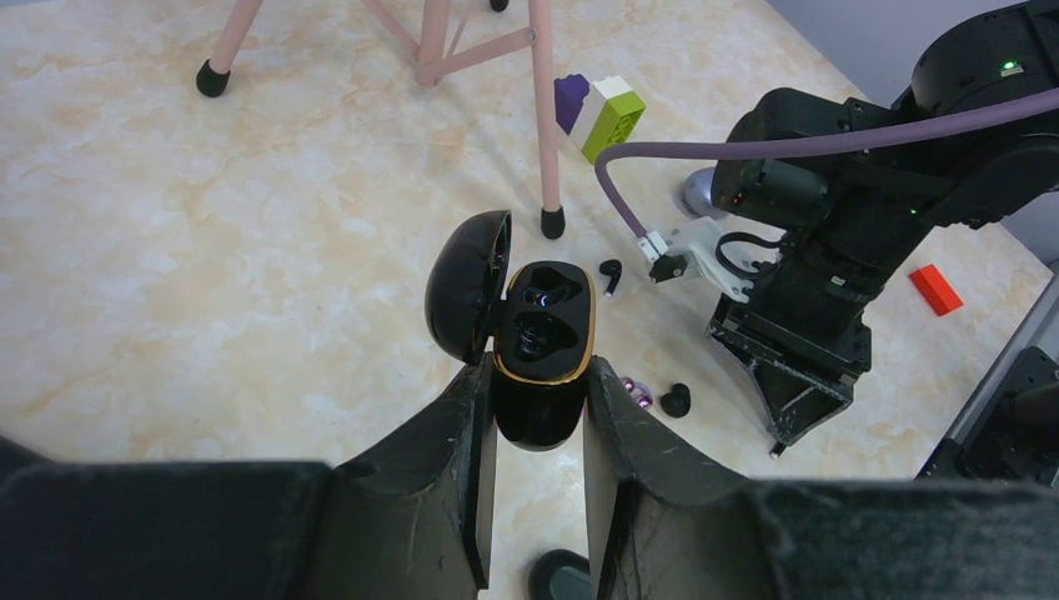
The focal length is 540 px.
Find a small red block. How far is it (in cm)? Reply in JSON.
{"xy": [928, 280], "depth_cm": 53.8}
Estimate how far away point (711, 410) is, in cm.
41.4
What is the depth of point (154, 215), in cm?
36.3
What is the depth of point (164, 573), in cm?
3.0
